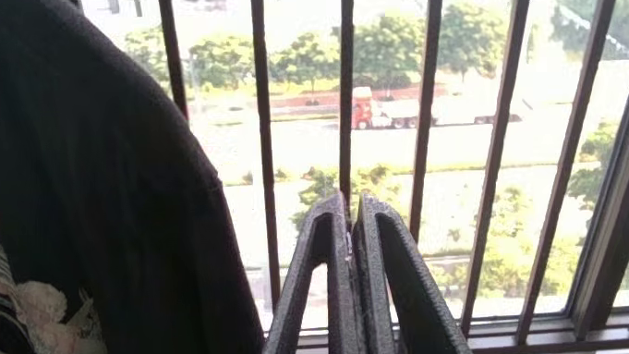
For this image, is the surface at [475, 171] less than 80 inches away from the camera?
[A] Yes
[B] No
A
Which is nearer in depth, the surface at [507, 232] or the surface at [279, 78]?
[A] the surface at [507, 232]
[B] the surface at [279, 78]
B
What distance is the surface at [560, 133] from the camera at?
[A] 25.9 inches
[B] 16.2 inches
[C] 41.3 inches
C
I'd like to know the distance between the surface at [282, 61] and the surface at [381, 167].
[A] 10.0 inches
[B] 6.6 inches
A
Guess how far the surface at [381, 167] is from the lens.
[A] 41.5 inches
[B] 87.2 inches
[C] 19.7 inches
[D] 183.2 inches
A
Along the viewing direction, how far away is the surface at [282, 61]?
[A] 36.9 inches
[B] 77.2 inches
[C] 161.8 inches
[D] 17.6 inches
A
Distance of the surface at [363, 48] from the lens?
[A] 36.8 inches
[B] 65.3 inches
[C] 20.7 inches
[D] 11.7 inches
A
